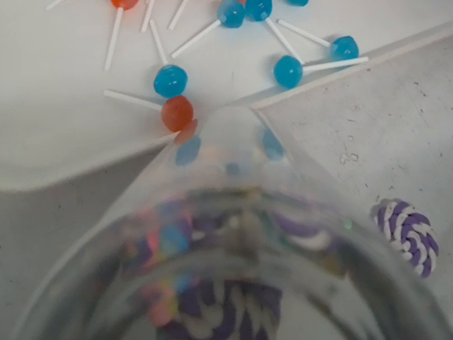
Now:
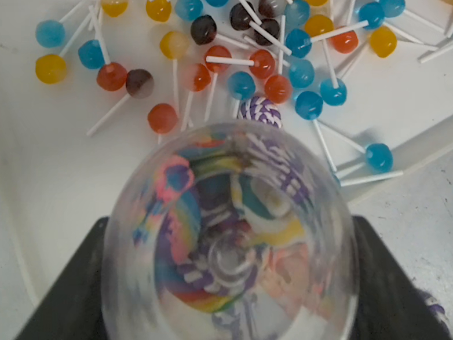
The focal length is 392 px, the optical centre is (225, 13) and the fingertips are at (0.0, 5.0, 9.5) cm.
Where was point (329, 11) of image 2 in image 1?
out of view
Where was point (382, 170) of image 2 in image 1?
[347, 57]
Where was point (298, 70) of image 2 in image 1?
out of view
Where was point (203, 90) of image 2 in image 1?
out of view
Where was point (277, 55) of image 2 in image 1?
out of view
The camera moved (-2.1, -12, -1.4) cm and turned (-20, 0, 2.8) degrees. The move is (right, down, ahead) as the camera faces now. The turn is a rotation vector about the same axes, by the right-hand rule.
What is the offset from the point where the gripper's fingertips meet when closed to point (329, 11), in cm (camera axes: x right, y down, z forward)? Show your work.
Match in image 1: out of view, so can't triangulate
Estimated depth ~ 21.5 cm
Right of the camera = (x - centre x) * depth / focal length = (329 - 225) * 21.5 / 392 = 5.7 cm
Down from the camera = (y - centre y) * depth / focal length = (11 - 13) * 21.5 / 392 = -0.1 cm
Offset = (right, down, depth) - fingertips = (5.7, -0.1, 21.5) - (0.0, 5.0, 9.5) = (5.7, -5.1, 12.0) cm
Is that point where the fingertips would close? no
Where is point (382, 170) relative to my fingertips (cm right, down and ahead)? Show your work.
Match in image 1: (347, 57)
Lens distortion: small
Corrected for the turn = (347, 57) rotated by (20, 0, -2.8) degrees = (349, -88)
Disparity in y = -88 - 170 = -258 px
Pixels from centre = -88 - 13 = -101 px
Depth = (focal length * move down - pixels from centre * move ahead) / disparity = (392 * (-12) - (-101) * (-1.4)) / (-258) = (-4704 - 141.4) / (-258) = -4845.4 / (-258) = 18.8 cm
Right of the camera ~ 7.5 cm
Down from the camera ~ 7.0 cm
Offset = (right, down, depth) - fingertips = (7.5, 7.0, 18.8) - (0.0, 5.0, 9.5) = (7.5, 2.0, 9.3) cm
Is that point where the fingertips would close? no
